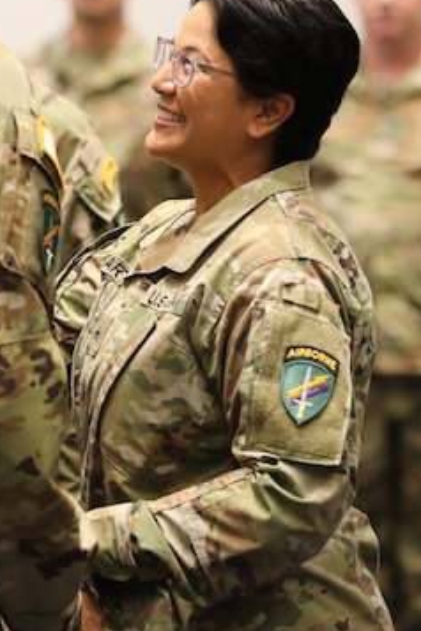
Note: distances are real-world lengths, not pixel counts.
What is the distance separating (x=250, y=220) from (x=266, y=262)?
14 centimetres

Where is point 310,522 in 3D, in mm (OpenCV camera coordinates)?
(106, 220, 3750)

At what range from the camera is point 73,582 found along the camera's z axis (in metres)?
3.49

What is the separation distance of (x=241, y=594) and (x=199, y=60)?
0.64 meters

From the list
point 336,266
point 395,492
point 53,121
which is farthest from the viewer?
point 395,492

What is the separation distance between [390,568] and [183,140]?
435 cm

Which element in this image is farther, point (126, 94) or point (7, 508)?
point (126, 94)

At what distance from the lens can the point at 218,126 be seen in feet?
13.3

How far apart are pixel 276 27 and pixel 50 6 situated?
732 cm

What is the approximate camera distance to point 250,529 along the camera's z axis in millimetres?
3712

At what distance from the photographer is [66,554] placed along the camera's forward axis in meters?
3.45

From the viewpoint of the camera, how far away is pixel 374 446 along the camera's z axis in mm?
8183

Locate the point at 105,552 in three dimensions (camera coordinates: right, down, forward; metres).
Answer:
(-0.11, 0.25, 3.76)

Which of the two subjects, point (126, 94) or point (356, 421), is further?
point (126, 94)

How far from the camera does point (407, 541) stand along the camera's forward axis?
824 centimetres

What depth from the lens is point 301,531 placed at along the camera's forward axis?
3.74 metres

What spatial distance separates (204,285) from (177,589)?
1.12 feet

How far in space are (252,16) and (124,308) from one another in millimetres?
367

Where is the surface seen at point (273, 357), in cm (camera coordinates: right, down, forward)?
(7, 4, 373)

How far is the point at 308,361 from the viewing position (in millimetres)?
3750

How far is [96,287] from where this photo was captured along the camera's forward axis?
4.54 m

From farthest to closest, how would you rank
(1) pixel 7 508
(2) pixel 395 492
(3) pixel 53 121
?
(2) pixel 395 492
(3) pixel 53 121
(1) pixel 7 508

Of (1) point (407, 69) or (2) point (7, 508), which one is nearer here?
(2) point (7, 508)
